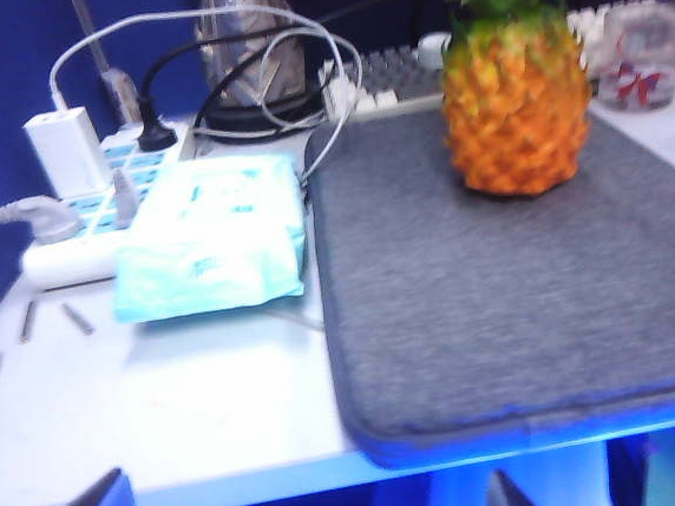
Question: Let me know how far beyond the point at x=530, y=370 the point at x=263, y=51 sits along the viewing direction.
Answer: 35.7 cm behind.

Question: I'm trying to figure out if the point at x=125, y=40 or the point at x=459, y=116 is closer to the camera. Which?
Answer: The point at x=459, y=116 sits closer.

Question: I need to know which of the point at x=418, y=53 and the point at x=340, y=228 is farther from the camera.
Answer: Probably the point at x=418, y=53.

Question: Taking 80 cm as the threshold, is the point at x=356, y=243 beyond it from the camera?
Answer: no

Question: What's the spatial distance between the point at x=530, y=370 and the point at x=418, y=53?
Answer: Best guess: 48.9 cm.

